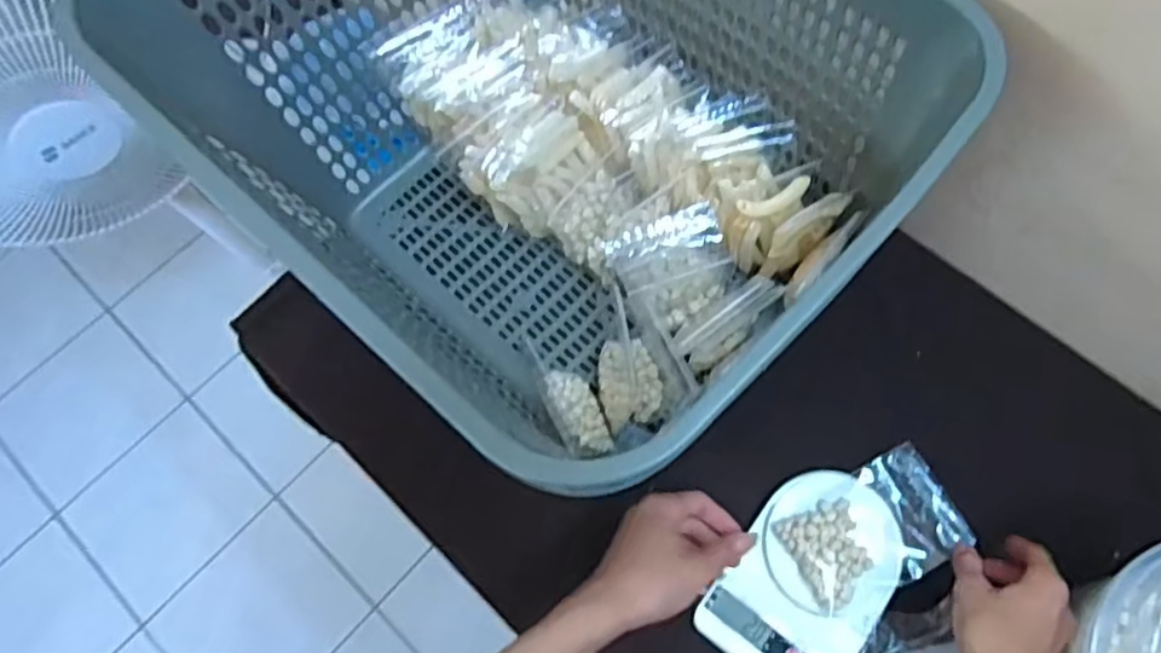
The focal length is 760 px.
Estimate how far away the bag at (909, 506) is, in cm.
65.4
